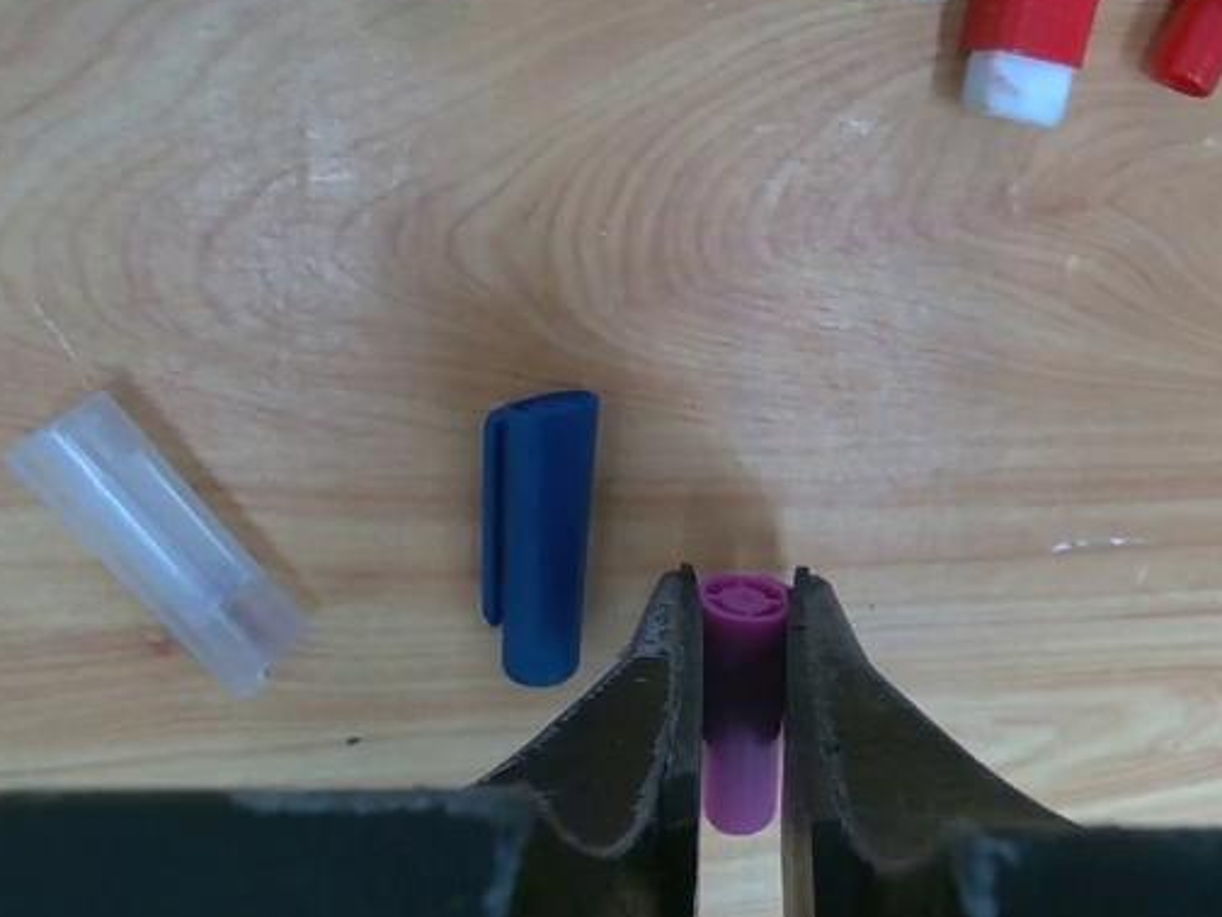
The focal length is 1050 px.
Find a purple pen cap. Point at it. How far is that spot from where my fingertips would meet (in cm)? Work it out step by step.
Where the fingertips would meet: at (751, 601), depth: about 14.9 cm
Purple pen cap: at (745, 602), depth: about 13.2 cm
Ahead = object depth - fingertip depth = 13.2 - 14.9 = -1.7 cm
Right of the fingertips: about -0.1 cm
Down from the fingertips: about -0.2 cm
Total distance = sqrt(ahead^2 + right^2 + down^2) = sqrt((-1.7)^2 + (-0.1)^2 + (-0.2)^2) = 1.7 cm
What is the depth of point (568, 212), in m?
0.134
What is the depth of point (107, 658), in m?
0.141
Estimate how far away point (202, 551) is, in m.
0.133
